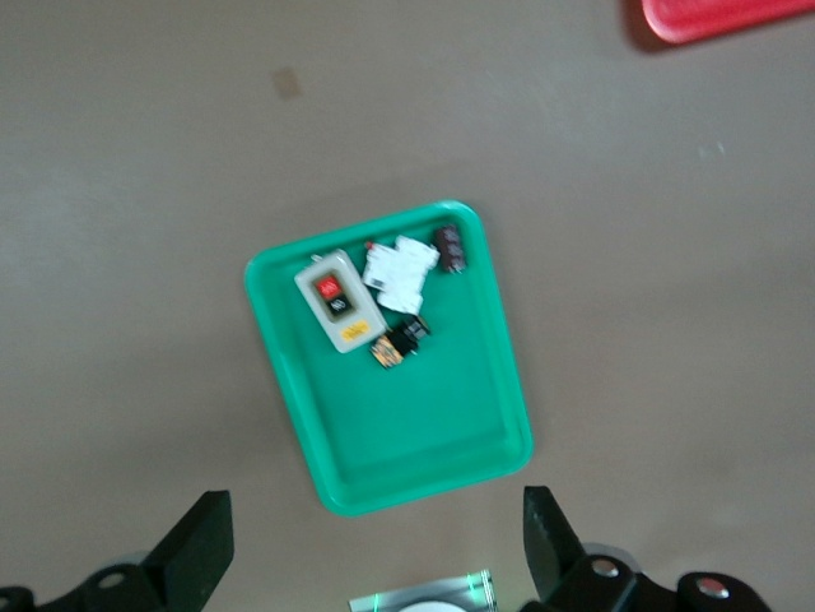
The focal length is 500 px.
In this shot, the vertical image direction of the green tray at (x=437, y=423) with respect to the red tray at (x=678, y=22) is down.
With the green tray at (x=437, y=423) as the reference, the red tray at (x=678, y=22) lies to the right in the picture.
